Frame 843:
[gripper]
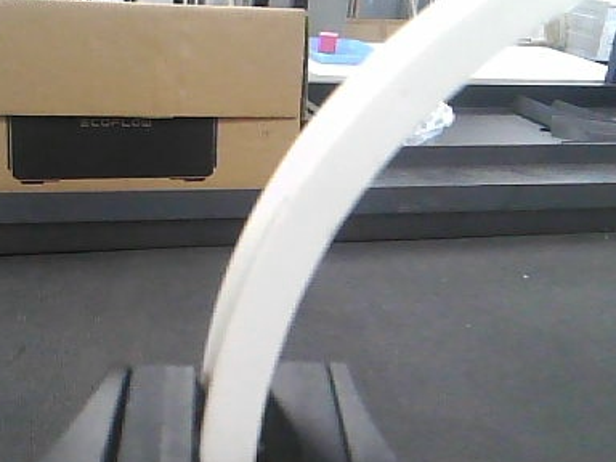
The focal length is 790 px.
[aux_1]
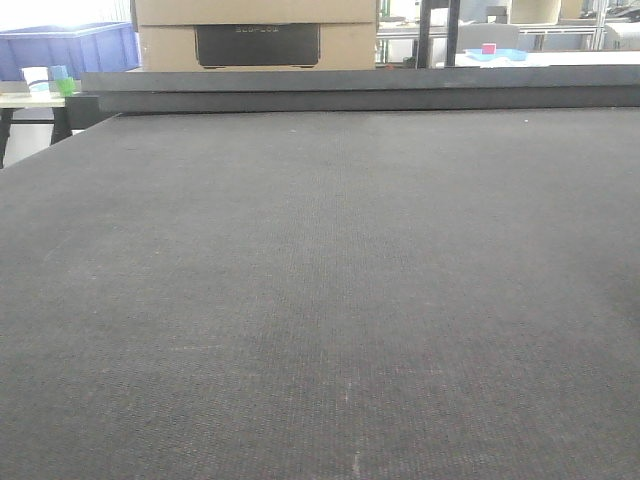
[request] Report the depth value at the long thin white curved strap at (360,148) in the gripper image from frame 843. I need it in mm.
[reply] Measured from the camera, the long thin white curved strap at (360,148) in the gripper image from frame 843 is 92 millimetres away.
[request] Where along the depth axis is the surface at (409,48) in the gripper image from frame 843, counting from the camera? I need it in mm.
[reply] The camera is separated from the surface at (409,48) in the gripper image from frame 843 by 92 millimetres.
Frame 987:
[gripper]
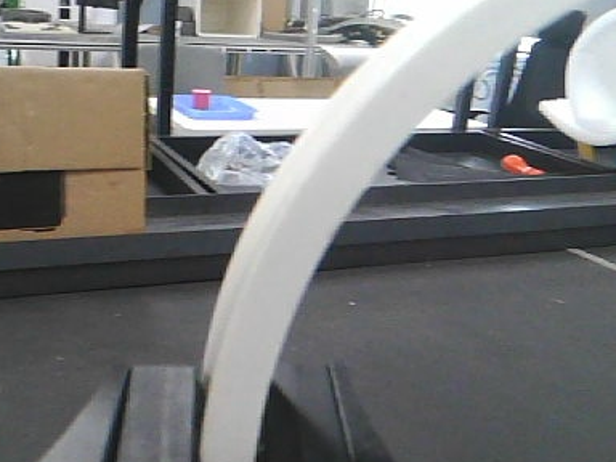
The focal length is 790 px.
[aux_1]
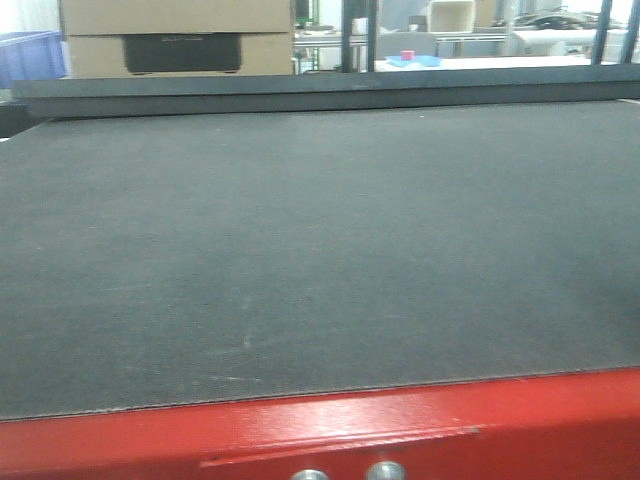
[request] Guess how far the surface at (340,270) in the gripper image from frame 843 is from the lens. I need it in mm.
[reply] The estimated depth of the surface at (340,270) in the gripper image from frame 843 from the camera is 946 millimetres.
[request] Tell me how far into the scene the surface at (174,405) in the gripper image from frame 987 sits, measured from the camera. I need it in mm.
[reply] Looking through the camera, the surface at (174,405) in the gripper image from frame 987 is about 97 millimetres away.
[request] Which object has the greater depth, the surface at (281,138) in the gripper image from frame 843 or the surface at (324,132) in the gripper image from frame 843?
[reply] Of the surface at (281,138) in the gripper image from frame 843 and the surface at (324,132) in the gripper image from frame 843, the camera is farther from the surface at (281,138) in the gripper image from frame 843.
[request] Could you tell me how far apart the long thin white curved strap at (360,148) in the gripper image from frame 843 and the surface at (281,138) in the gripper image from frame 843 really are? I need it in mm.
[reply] The actual distance between the long thin white curved strap at (360,148) in the gripper image from frame 843 and the surface at (281,138) in the gripper image from frame 843 is close to 872 millimetres.
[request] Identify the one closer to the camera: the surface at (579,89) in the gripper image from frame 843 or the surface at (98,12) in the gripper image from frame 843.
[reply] Weighing the surface at (579,89) in the gripper image from frame 843 against the surface at (98,12) in the gripper image from frame 843 for camera distance, the nearer is the surface at (98,12) in the gripper image from frame 843.
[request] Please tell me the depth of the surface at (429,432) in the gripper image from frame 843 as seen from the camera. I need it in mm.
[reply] From the lens, the surface at (429,432) in the gripper image from frame 843 is about 684 millimetres away.
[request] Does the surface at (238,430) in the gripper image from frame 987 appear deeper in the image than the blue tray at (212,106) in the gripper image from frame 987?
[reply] no
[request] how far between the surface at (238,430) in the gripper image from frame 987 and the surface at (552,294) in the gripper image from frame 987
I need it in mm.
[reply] From the surface at (238,430) in the gripper image from frame 987 to the surface at (552,294) in the gripper image from frame 987 it is 1122 millimetres.
